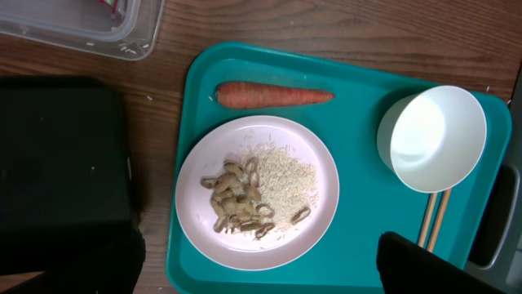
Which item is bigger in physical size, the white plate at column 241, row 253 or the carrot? white plate
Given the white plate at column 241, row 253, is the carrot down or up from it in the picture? up
